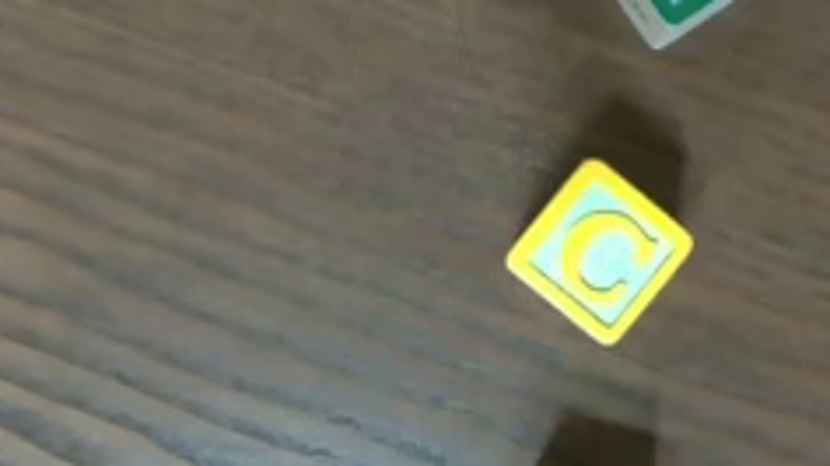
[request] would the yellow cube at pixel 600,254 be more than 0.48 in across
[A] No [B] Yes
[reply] [B]
